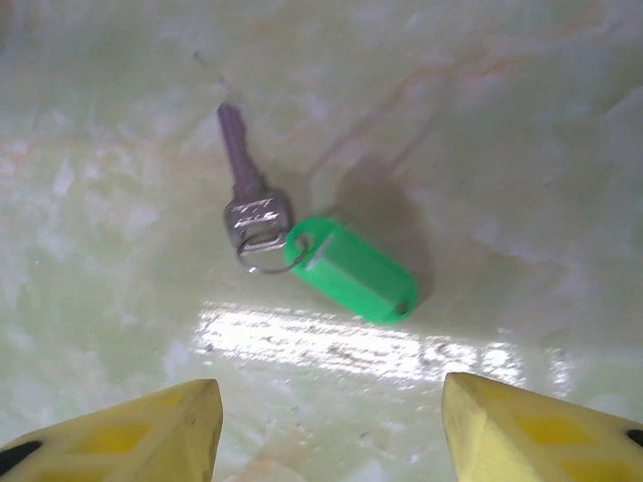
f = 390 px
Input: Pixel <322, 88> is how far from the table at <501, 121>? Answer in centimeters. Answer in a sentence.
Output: It's about 5.7 cm.
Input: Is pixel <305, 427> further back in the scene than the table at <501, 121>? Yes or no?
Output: yes
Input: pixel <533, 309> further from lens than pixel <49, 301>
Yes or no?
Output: no
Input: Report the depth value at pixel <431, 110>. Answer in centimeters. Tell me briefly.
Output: 12.2 cm or so.
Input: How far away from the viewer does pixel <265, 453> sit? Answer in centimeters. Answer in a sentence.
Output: It's about 15.6 cm away.
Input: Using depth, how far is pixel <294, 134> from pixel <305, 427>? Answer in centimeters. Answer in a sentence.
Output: It comes to 10.9 cm.
